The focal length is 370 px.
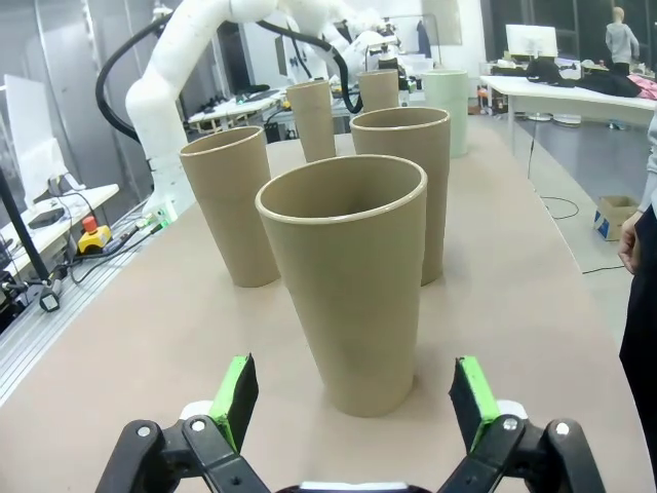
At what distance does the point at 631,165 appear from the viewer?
8.673ft

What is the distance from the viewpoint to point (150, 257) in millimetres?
511

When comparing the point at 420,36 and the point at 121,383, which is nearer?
the point at 121,383

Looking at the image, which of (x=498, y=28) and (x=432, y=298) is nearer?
(x=432, y=298)

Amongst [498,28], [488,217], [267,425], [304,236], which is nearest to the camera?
[304,236]

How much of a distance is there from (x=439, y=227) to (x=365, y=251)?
190 mm

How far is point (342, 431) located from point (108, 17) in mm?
4844

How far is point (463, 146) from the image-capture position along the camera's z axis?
0.647 metres

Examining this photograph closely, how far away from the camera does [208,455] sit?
77 millimetres

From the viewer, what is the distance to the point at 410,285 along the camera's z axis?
0.613ft

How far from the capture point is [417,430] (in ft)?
0.730

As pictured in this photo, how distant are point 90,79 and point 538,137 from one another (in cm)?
507.7

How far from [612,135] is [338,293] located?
16.946 ft

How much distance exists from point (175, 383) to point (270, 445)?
4.43 inches

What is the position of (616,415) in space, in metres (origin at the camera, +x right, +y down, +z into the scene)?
(0.199, 0.108, 0.184)

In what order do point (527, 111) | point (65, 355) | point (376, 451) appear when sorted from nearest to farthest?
point (376, 451)
point (65, 355)
point (527, 111)

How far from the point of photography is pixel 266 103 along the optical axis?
2.518 metres

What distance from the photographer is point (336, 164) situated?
222 mm

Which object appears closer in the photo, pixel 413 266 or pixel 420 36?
pixel 413 266

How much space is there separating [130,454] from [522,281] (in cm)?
34.9

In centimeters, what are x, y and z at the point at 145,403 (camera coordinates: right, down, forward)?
(-15.7, 12.3, 27.4)

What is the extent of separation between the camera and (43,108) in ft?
3.445

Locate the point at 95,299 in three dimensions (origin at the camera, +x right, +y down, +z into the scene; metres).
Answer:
(-0.317, 0.054, 0.434)
